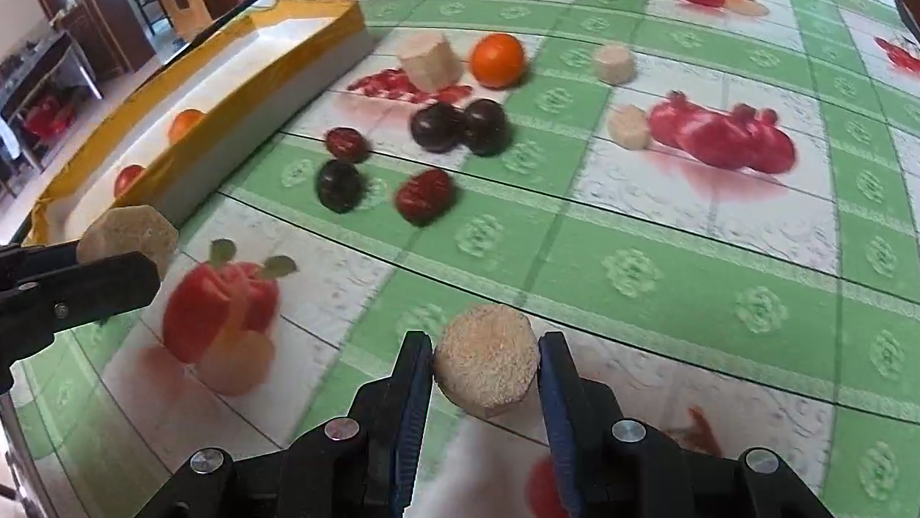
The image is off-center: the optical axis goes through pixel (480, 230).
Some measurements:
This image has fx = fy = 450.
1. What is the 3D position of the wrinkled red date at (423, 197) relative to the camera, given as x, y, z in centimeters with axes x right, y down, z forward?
(-2.5, -1.4, 20.4)
